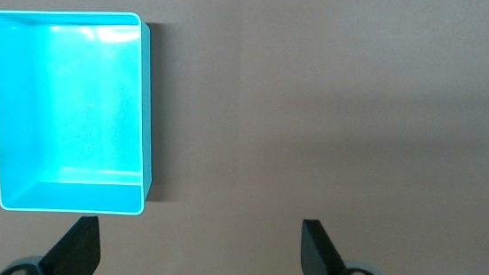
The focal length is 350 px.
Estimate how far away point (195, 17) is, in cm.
60.5
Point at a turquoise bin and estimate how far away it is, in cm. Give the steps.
Pixel: (69, 71)
Opposite edges: (66, 12), (68, 211)
Size in the image = √((68 - 66)² + (211 - 12)²) = 199 px
Actual size ≈ 32.2 cm
Depth = focal length · actual size / size in the image = 350 · 32.2 / 199 = 56.6 cm
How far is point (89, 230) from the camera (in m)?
0.138
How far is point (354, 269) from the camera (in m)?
0.112
